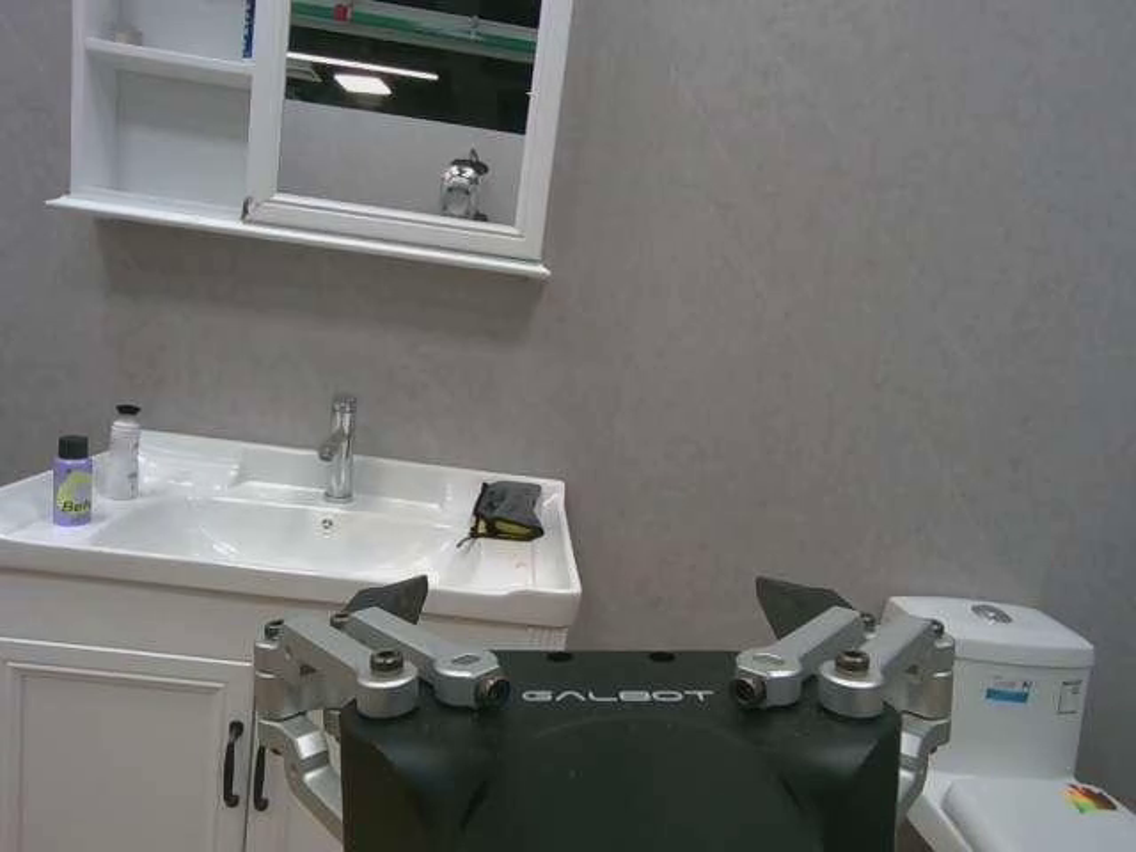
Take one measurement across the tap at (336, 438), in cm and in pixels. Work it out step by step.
Real size ~ 19.3 cm
Edges: (334, 501), (338, 395)
Size in the image = sqrt((338 - 334)**2 + (501 - 395)**2) = 106 px
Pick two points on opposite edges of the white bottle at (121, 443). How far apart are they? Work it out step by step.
Real size ~ 15.0 cm
Edges: (120, 499), (123, 405)
Size in the image = sqrt((123 - 120)**2 + (499 - 405)**2) = 94 px
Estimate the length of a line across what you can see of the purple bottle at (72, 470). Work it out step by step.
Real size ~ 12.7 cm
Edges: (72, 435), (72, 526)
Size in the image = 526 - 435 = 91 px
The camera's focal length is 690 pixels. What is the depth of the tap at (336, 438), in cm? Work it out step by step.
Depth = focal length * real size / size in the image = 690 * 19.3 / 106 = 125.6 cm
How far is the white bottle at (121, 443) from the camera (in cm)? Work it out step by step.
Depth = focal length * real size / size in the image = 690 * 15.0 / 94 = 110.1 cm
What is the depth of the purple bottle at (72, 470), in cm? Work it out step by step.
Depth = focal length * real size / size in the image = 690 * 12.7 / 91 = 96.3 cm
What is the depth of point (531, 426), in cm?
129.8
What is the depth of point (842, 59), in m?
1.21
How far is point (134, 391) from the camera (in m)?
1.24
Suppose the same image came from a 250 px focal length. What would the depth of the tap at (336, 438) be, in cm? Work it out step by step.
Depth = focal length * real size / size in the image = 250 * 19.3 / 106 = 45.5 cm
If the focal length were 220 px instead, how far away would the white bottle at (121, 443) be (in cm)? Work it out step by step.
Depth = focal length * real size / size in the image = 220 * 15.0 / 94 = 35.1 cm
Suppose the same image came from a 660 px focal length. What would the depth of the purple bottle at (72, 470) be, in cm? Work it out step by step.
Depth = focal length * real size / size in the image = 660 * 12.7 / 91 = 92.1 cm
